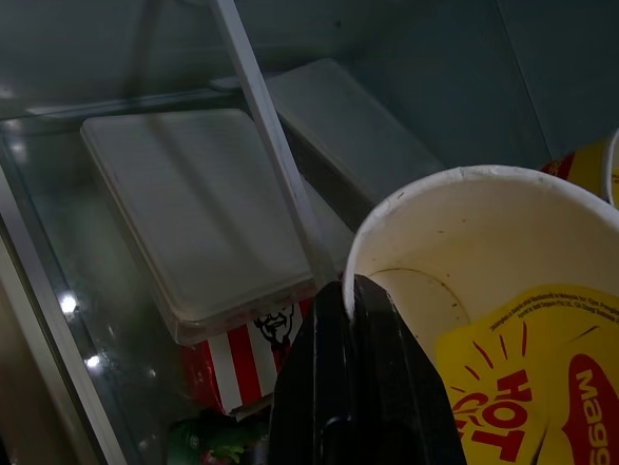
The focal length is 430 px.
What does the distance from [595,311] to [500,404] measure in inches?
1.51

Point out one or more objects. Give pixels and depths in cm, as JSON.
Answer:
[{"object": "yellow Maggi noodle cup", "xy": [497, 291], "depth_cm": 14.3}]

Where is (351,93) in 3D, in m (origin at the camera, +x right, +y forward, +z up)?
(0.046, 0.462, 0.152)

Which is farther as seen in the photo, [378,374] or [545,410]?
[545,410]

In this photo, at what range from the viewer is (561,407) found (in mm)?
118

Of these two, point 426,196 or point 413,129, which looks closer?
point 426,196

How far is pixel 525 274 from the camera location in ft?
0.43

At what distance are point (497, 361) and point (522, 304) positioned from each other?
20 mm

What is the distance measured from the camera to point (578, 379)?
11.5 cm

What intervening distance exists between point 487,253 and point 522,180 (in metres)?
0.04

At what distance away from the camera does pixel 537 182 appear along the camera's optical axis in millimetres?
100

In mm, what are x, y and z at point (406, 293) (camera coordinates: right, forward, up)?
(34, 153, -22)

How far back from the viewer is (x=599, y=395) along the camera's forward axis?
11.0 centimetres

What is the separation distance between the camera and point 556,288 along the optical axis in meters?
0.12

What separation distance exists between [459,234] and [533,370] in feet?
0.15

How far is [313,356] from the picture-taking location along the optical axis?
7.6 centimetres

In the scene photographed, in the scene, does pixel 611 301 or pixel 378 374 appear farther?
pixel 611 301

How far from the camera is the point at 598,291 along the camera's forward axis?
11.1 cm
